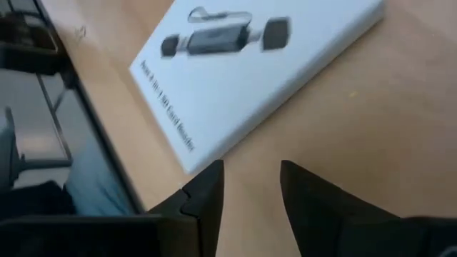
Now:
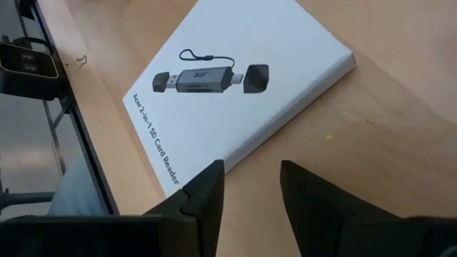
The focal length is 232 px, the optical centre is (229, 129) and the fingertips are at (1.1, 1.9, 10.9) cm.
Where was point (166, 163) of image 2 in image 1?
[181, 130]
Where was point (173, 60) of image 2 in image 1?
[183, 20]
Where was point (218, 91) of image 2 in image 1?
[233, 50]
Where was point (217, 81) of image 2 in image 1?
[232, 40]
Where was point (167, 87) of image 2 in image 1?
[178, 51]
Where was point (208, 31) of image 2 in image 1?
out of view
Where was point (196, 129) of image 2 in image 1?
[211, 93]
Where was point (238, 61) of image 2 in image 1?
[256, 15]
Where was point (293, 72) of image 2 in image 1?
[317, 23]
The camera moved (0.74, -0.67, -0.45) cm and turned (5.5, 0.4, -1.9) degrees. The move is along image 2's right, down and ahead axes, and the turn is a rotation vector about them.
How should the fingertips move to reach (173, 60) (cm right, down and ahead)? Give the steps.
Same point in image 1: (183, 20)
Lens distortion: small
Corrected for the turn = (183, 20) rotated by (-5.5, -0.4, 1.9) degrees = (186, 45)
Parallax in y = 45 - 60 = -15 px
Pixels from centre = 45 - 129 = -84 px
Depth = (focal length · move down - pixels from centre · move ahead) / parallax = (232 · (-0.67) - (-84) · (-0.45)) / (-15) = (-155.44 - 37.8) / (-15) = -193.24 / (-15) = 12.9 cm
Right of the camera = (x - centre x) · depth / focal length = (173 - 229) · 12.9 / 232 = -3.1 cm
Down from the camera = (y - centre y) · depth / focal length = (60 - 129) · 12.9 / 232 = -3.8 cm
From the fingertips = (right, down, depth) - fingertips = (-3.1, -3.8, 12.9) - (1.1, 1.9, 10.9) = (-4.2, -5.7, 2.0) cm
Between the fingers? no
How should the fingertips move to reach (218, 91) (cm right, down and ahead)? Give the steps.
Same point in image 1: (233, 50)
Lens distortion: small
Corrected for the turn = (233, 50) rotated by (-5.5, -0.4, 1.9) degrees = (233, 74)
Parallax in y = 74 - 91 = -17 px
Pixels from centre = 74 - 129 = -55 px
Depth = (focal length · move down - pixels from centre · move ahead) / parallax = (232 · (-0.67) - (-55) · (-0.45)) / (-17) = (-155.44 - 24.75) / (-17) = -180.19 / (-17) = 10.6 cm
Right of the camera = (x - centre x) · depth / focal length = (218 - 229) · 10.6 / 232 = -0.5 cm
Down from the camera = (y - centre y) · depth / focal length = (91 - 129) · 10.6 / 232 = -1.7 cm
From the fingertips = (right, down, depth) - fingertips = (-0.5, -1.7, 10.6) - (1.1, 1.9, 10.9) = (-1.6, -3.6, -0.3) cm
Between the fingers? no
